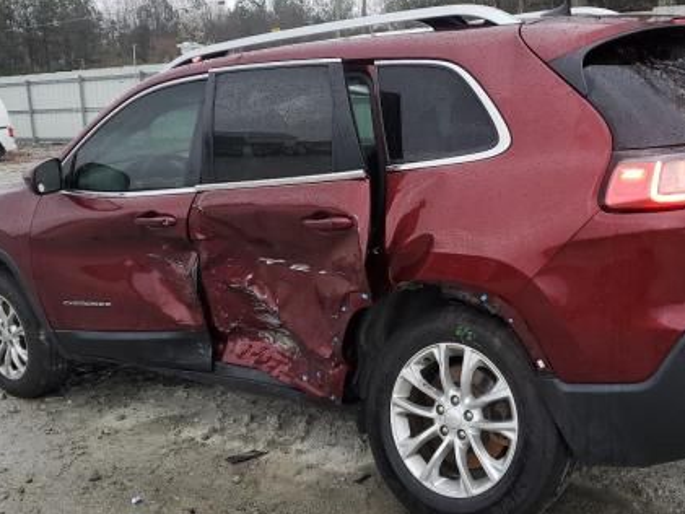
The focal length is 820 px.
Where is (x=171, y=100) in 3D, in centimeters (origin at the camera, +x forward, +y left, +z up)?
(390, 80, 74)

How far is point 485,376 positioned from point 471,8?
1408mm

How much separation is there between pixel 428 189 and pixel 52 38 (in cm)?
7430

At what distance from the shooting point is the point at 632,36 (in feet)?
9.03

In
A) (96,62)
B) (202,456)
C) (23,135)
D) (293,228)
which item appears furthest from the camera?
(96,62)

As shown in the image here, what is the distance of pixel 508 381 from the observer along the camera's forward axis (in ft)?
8.87

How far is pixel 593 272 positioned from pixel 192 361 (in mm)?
2041

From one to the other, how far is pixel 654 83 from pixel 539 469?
4.34 feet

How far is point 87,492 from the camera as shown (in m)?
3.61

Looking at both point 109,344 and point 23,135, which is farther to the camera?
point 23,135

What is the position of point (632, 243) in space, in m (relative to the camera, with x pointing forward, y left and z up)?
(2.39, -0.86, 0.04)

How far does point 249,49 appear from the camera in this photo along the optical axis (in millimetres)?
3867

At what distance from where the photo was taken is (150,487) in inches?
142

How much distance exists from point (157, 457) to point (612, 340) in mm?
2333

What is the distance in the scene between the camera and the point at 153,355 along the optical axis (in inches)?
156

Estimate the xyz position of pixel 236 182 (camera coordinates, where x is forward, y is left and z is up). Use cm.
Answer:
(348, 44, 31)

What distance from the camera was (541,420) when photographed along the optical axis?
2.64 meters

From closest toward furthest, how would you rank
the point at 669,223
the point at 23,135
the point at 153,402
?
the point at 669,223 → the point at 153,402 → the point at 23,135

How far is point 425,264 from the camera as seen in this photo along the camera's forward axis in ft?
9.23

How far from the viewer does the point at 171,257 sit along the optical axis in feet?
12.3

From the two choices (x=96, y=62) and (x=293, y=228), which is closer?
(x=293, y=228)

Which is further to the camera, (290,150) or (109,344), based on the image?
(109,344)

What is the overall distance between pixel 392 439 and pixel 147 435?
1.64 metres
